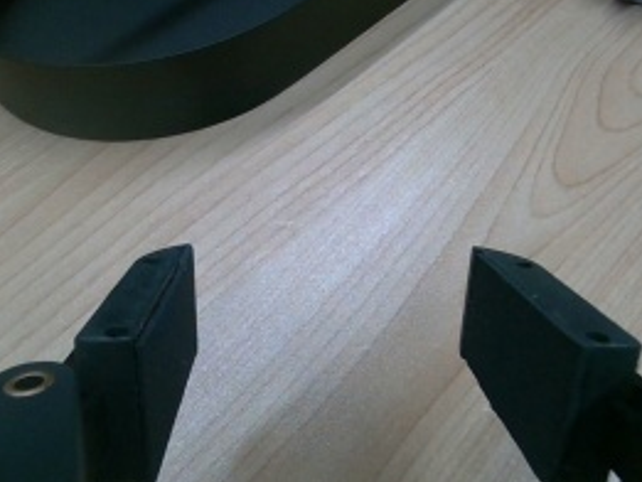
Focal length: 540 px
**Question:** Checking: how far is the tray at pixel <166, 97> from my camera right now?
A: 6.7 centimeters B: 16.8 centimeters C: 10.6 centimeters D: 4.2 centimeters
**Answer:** B

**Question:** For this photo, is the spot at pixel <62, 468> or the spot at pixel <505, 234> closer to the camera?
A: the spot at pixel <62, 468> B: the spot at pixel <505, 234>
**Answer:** A

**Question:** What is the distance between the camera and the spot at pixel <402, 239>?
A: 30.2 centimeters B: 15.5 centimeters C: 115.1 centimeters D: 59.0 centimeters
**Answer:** B

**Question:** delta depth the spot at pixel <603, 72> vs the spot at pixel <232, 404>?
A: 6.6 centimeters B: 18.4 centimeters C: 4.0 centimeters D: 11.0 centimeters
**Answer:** A

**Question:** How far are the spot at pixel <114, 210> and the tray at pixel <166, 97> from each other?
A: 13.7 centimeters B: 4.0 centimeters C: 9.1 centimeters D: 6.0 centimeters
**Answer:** B

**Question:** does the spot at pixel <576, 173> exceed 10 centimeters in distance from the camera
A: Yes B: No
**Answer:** A

